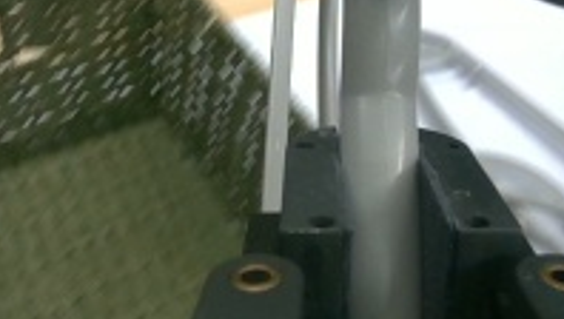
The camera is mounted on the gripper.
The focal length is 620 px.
<question>Is it more than 200 millimeters from the camera to the point at x=317, y=286?</question>
<answer>No.</answer>
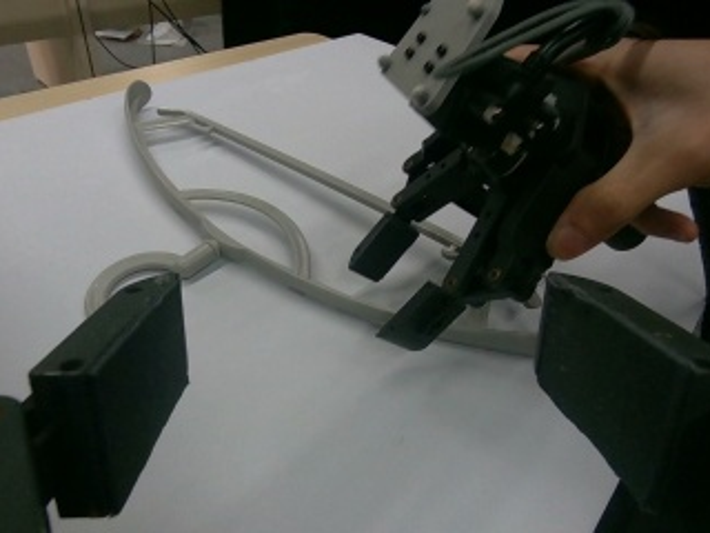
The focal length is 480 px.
<question>Is it more than 200 millimeters from the camera to the point at x=185, y=78?</question>
<answer>Yes.</answer>
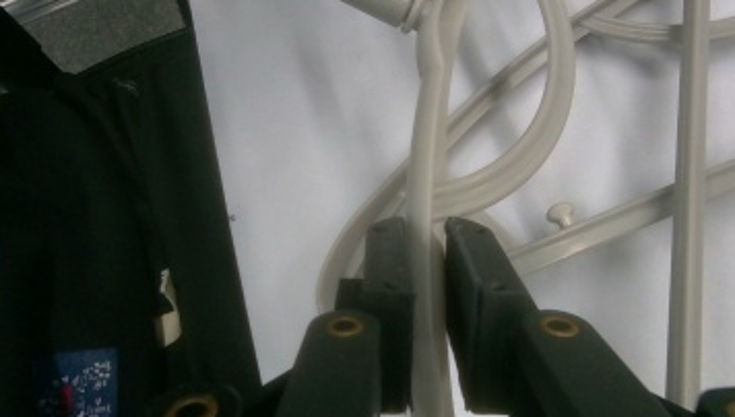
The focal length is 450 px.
<question>Is it more than 300 millimeters from the camera to the point at x=531, y=188?</question>
<answer>No.</answer>
